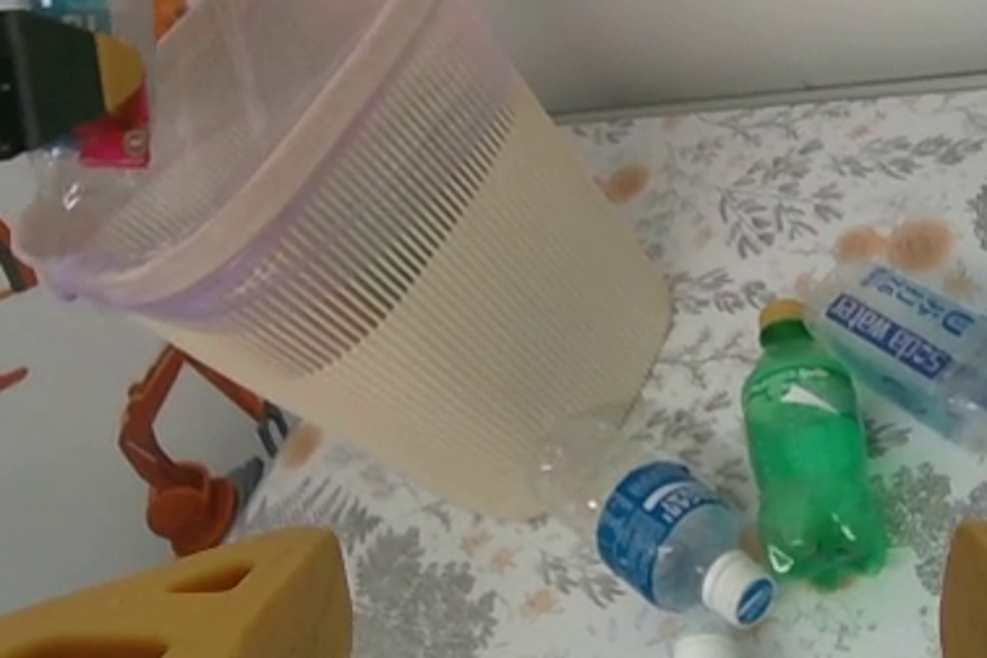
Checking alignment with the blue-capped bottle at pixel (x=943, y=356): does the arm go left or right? right
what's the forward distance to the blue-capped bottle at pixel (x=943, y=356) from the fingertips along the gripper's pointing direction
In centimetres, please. 34.5 cm forward.
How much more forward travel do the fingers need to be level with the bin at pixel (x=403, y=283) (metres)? That'd be 0.372 m.
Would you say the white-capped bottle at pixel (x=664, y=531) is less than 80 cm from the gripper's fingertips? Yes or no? yes
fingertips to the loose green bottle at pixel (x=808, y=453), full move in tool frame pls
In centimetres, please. The TCP reaches the loose green bottle at pixel (x=808, y=453) after a tool-frame translation of 8.2 cm to the right, 26.4 cm down and 33.2 cm forward.
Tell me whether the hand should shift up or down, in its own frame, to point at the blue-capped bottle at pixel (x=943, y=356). In the tool frame, pointing straight at the blue-capped bottle at pixel (x=943, y=356) requires the gripper to move down.
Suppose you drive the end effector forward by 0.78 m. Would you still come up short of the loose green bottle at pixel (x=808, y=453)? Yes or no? no
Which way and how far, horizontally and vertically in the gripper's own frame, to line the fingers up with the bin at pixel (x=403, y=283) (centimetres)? To center the bin at pixel (x=403, y=283) on the tool axis, the gripper moves 11.8 cm to the left and 19.1 cm down.
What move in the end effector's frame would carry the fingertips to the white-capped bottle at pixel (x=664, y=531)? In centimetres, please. The gripper should go 1.2 cm to the right, 30.0 cm down and 31.6 cm forward.
